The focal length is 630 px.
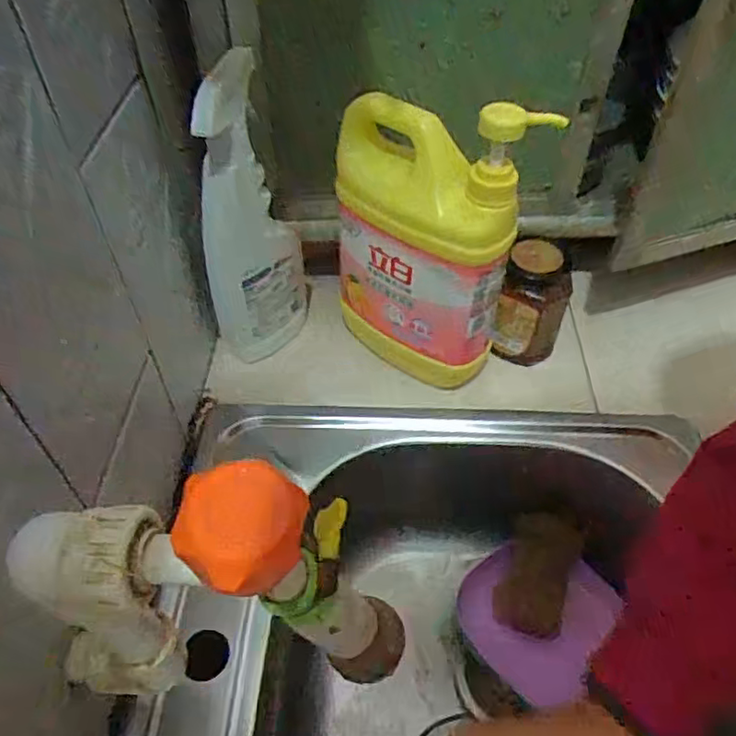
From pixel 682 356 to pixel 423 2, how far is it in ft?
1.287

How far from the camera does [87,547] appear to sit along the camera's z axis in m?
0.229

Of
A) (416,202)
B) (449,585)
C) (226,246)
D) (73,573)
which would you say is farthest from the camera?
(449,585)

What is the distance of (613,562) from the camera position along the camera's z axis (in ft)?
1.841

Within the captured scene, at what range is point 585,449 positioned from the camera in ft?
1.711

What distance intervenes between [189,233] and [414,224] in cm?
18.1

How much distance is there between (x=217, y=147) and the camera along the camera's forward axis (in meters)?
0.433

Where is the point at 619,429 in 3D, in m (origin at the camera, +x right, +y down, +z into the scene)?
(0.211, 0.051, 0.530)

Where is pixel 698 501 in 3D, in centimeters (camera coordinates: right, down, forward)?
(19.6, 8.0, 37.5)

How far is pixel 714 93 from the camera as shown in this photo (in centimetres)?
42.8

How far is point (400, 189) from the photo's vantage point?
17.85 inches

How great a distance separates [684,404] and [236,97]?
484mm

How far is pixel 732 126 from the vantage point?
18.12 inches

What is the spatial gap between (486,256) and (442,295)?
0.052 meters

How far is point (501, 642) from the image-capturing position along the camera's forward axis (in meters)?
0.550

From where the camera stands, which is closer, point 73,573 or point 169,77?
point 73,573

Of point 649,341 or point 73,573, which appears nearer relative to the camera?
point 73,573

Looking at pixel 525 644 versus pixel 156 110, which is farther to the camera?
pixel 525 644

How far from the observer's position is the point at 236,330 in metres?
0.559

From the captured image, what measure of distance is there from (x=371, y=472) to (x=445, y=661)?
0.179m

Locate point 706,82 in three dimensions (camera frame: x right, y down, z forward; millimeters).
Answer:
(223, -188, 416)

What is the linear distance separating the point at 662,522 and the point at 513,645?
22.1 centimetres

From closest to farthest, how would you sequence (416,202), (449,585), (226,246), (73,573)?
(73,573) < (416,202) < (226,246) < (449,585)
